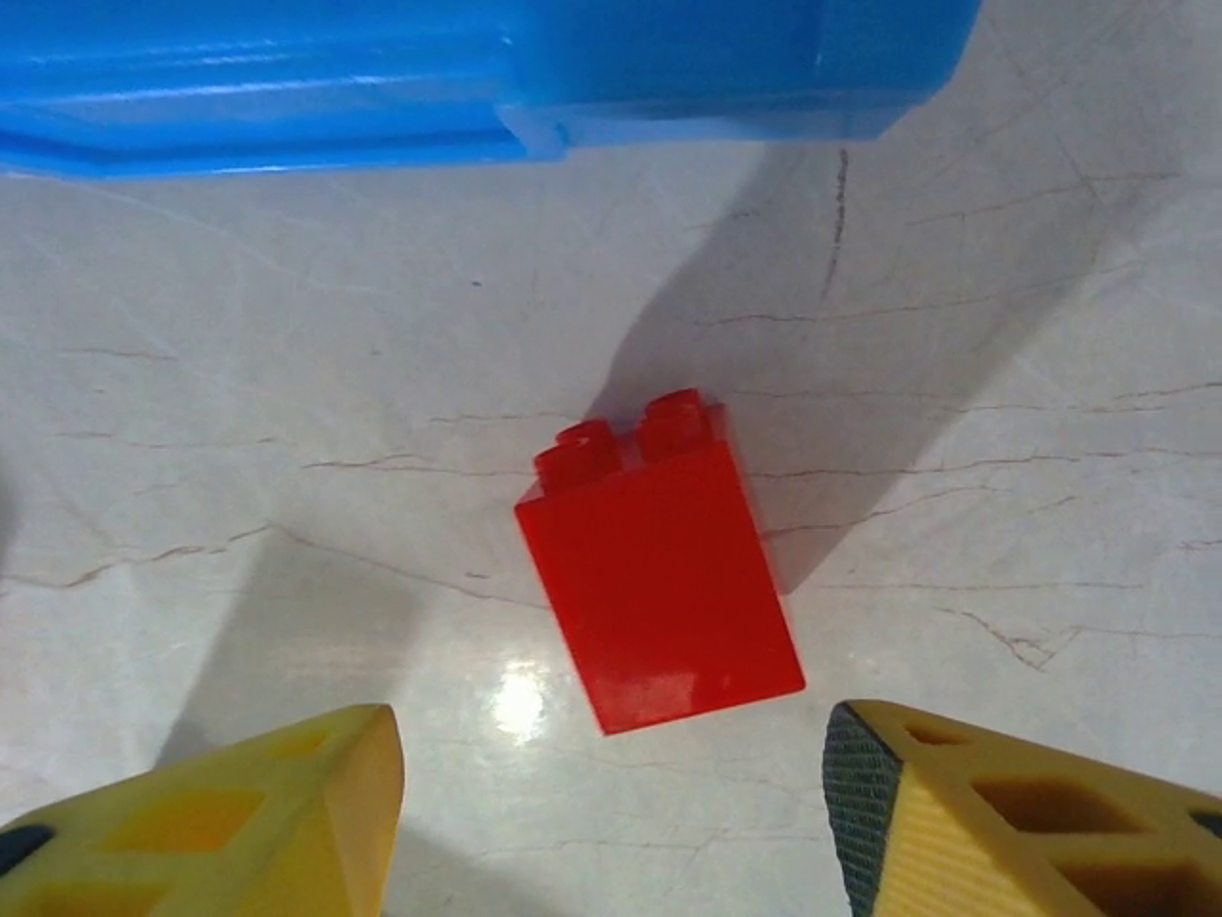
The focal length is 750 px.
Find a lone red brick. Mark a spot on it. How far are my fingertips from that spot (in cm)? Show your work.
Where the fingertips would meet: at (614, 744), depth ≈ 9.3 cm
Lone red brick: at (659, 574), depth ≈ 10.9 cm
Forward = object depth - fingertip depth = 10.9 - 9.3 = 1.6 cm
Right of the fingertips ≈ 0.7 cm
Down from the fingertips ≈ -1.9 cm
Total distance = √(forward² + right² + down²) = √(1.6² + 0.7² + (-1.9)²) = 2.6 cm
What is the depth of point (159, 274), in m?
0.139
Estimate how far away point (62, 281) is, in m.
0.142
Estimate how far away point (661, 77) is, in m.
0.068
